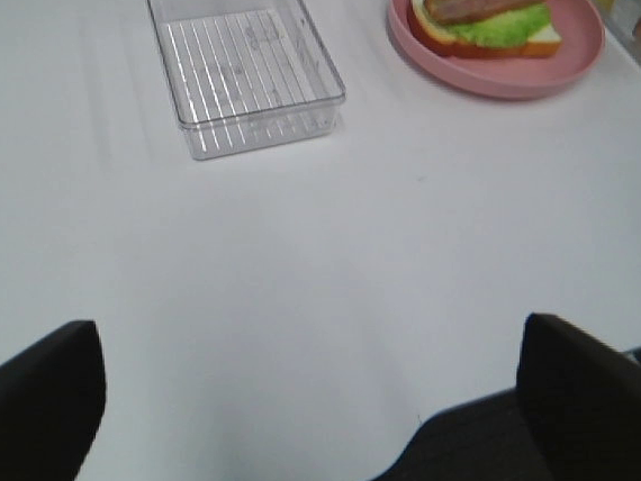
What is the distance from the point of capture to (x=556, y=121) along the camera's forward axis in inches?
19.70

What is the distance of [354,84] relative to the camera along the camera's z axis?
0.504m

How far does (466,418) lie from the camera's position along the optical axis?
37.0 centimetres

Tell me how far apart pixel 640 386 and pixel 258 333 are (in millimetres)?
301

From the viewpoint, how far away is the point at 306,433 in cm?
34.5

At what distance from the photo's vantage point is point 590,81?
53.2 cm

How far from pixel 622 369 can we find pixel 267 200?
35.1 cm

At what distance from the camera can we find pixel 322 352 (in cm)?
37.1

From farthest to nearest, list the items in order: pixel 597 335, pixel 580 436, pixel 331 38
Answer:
1. pixel 331 38
2. pixel 597 335
3. pixel 580 436

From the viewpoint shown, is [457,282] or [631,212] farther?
[631,212]

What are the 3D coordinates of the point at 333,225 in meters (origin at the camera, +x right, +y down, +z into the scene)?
(0.010, -0.012, 0.423)

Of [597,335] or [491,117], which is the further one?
[491,117]

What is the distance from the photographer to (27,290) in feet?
1.234

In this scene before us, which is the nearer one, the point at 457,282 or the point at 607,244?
the point at 457,282

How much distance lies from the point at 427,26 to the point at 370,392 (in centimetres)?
34.4

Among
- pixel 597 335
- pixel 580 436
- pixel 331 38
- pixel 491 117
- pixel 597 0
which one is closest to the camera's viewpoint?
pixel 580 436

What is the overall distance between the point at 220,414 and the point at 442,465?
146mm

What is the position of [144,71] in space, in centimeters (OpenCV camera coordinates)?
(-15.7, -15.2, 48.9)

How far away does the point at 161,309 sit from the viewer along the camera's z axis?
37.7cm

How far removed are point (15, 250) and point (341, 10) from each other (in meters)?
0.375

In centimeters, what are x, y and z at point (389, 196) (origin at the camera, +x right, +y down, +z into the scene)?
(5.5, -3.6, 44.2)

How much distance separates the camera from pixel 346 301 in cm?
39.2

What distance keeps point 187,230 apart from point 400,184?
17.3cm
